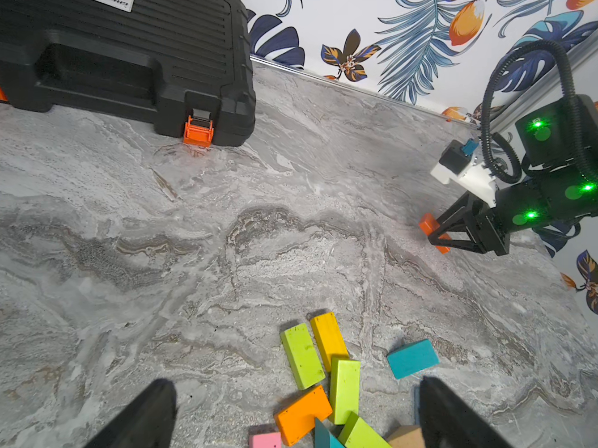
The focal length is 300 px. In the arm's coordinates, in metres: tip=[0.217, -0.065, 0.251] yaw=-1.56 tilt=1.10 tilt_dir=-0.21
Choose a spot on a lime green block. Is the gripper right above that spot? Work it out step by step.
Lime green block: pixel (360, 438)
Spot straight below the gripper: (195, 422)
Error right in the image ≈ 0.168 m
Error up in the image ≈ -0.013 m
Image right, in the arm's axes = (cos(yaw), sin(yaw)) = (cos(-1.56), sin(-1.56)) = (0.011, -1.000)
Image up, in the arm's axes = (-sin(yaw), cos(yaw)) = (1.000, 0.011)
Move = error right × image right + error up × image up = 0.168 × (0.011, -1.000) + (-0.013) × (1.000, 0.011) = (-0.011, -0.168) m
New position = tip + move = (0.217, -0.065) + (-0.011, -0.168) = (0.206, -0.233) m
Length of the move = √((-0.011)² + (-0.168)²) = 0.168 m
Lined up (within 0.02 m)? 0.168 ≥ 0.02, so no
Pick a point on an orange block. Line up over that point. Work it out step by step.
Orange block: pixel (294, 420)
Spot straight below the gripper: (195, 422)
Error right in the image ≈ 0.096 m
Error up in the image ≈ 0.003 m
Image right, in the arm's axes = (cos(yaw), sin(yaw)) = (cos(-1.56), sin(-1.56)) = (0.011, -1.000)
Image up, in the arm's axes = (-sin(yaw), cos(yaw)) = (1.000, 0.011)
Move = error right × image right + error up × image up = 0.096 × (0.011, -1.000) + 0.003 × (1.000, 0.011) = (0.004, -0.096) m
New position = tip + move = (0.217, -0.065) + (0.004, -0.096) = (0.221, -0.161) m
Length of the move = √(0.004² + (-0.096)²) = 0.096 m
Lined up before moving (within 0.02 m)? 0.096 ≥ 0.02, so no
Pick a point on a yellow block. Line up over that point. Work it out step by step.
Yellow block: pixel (324, 325)
Spot straight below the gripper: (195, 422)
Error right in the image ≈ 0.134 m
Error up in the image ≈ 0.097 m
Image right, in the arm's axes = (cos(yaw), sin(yaw)) = (cos(-1.56), sin(-1.56)) = (0.011, -1.000)
Image up, in the arm's axes = (-sin(yaw), cos(yaw)) = (1.000, 0.011)
Move = error right × image right + error up × image up = 0.134 × (0.011, -1.000) + 0.097 × (1.000, 0.011) = (0.098, -0.133) m
New position = tip + move = (0.217, -0.065) + (0.098, -0.133) = (0.315, -0.198) m
Length of the move = √(0.098² + (-0.133)²) = 0.165 m
Lined up before moving (within 0.02 m)? 0.165 ≥ 0.02, so no
